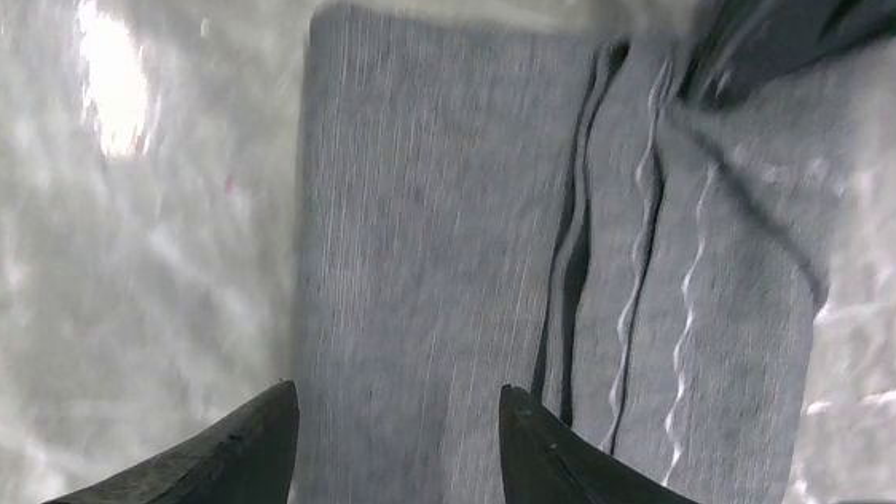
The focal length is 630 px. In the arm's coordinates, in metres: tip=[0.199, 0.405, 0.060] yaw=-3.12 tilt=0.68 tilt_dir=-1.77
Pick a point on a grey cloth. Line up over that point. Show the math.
Grey cloth: at (523, 219)
Where the gripper would land: (375, 351)
Error right in the picture ≈ 0.047 m
Error up in the picture ≈ 0.040 m
Picture right, in the arm's axes = (cos(yaw), sin(yaw)) = (cos(-3.12), sin(-3.12)) = (-1.000, -0.022)
Picture up, in the arm's axes = (-sin(yaw), cos(yaw)) = (0.022, -1.000)
Move = error right × picture right + error up × picture up = 0.047 × (-1.000, -0.022) + 0.040 × (0.022, -1.000) = (-0.046, -0.041) m
Target = tip + move = (0.199, 0.405) + (-0.046, -0.041) = (0.153, 0.364) m
Distance to move = √((-0.046)² + (-0.041)²) = 0.062 m
Already lined up (within 0.02 m)? 0.062 ≥ 0.02, so no
